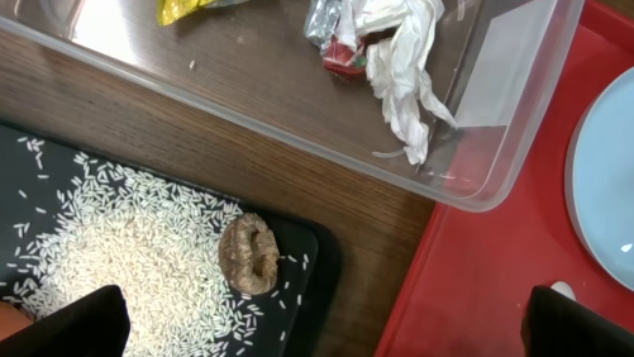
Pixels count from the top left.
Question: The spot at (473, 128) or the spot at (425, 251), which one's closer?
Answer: The spot at (473, 128)

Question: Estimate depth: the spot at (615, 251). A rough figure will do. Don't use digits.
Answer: Thirty-two centimetres

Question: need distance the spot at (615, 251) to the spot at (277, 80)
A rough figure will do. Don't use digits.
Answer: Twenty-nine centimetres

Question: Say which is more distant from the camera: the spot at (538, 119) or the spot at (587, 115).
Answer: The spot at (587, 115)

